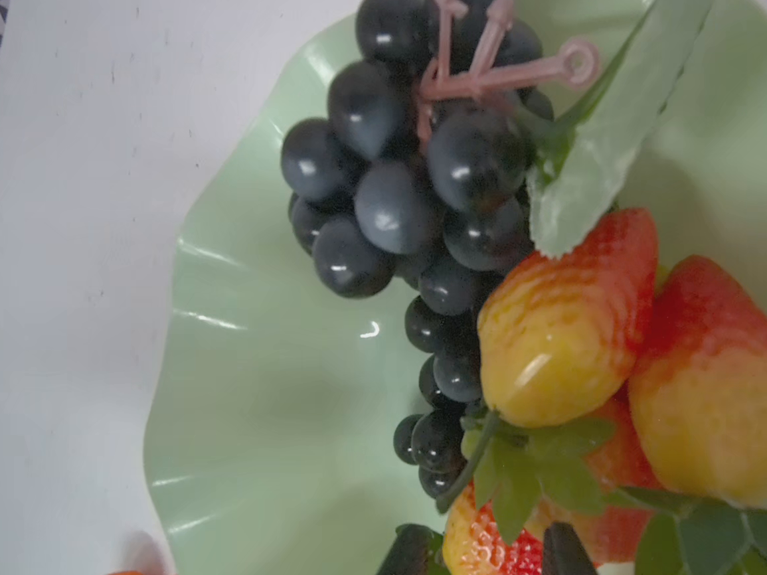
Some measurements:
Which side edge of the image is the fruit bowl at (240, 399) close to, left or right? -> left
If the camera rolled a full turn around its lens axis, which side of the image would the fruit bowl at (240, 399) be on, right or left? -> left
